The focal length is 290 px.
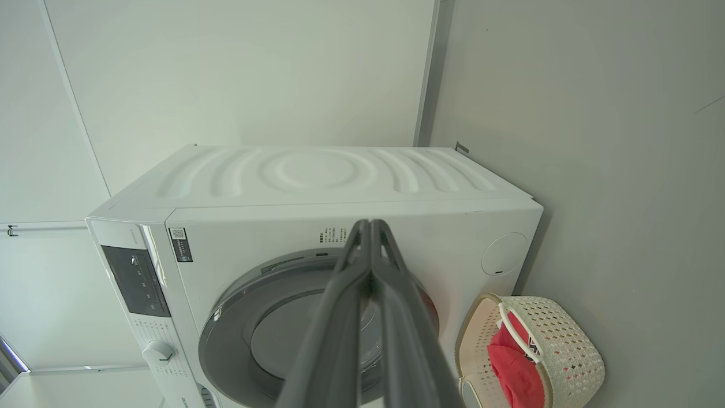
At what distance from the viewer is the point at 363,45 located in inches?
37.24

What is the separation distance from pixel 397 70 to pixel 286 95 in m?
0.38

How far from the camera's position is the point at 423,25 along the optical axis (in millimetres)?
962

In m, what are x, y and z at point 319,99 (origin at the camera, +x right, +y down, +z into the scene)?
(-0.146, -0.352, 0.976)

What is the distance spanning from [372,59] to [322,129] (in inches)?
10.96

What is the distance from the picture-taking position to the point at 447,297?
0.54 meters

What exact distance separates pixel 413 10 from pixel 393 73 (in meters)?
0.19

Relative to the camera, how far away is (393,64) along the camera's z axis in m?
0.98

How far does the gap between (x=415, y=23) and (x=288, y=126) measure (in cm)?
53.6

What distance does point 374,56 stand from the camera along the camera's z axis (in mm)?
964

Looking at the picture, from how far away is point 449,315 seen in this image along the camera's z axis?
1.868 feet

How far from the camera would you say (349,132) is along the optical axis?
103.7cm

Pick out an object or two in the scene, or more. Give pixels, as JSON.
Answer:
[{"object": "red clothes", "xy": [514, 370]}, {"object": "white washing machine", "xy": [314, 180]}, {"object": "cream basket", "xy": [574, 353]}]

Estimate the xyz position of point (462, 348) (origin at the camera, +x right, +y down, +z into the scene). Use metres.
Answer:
(0.215, 0.310, 0.585)

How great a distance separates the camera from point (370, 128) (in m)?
1.04
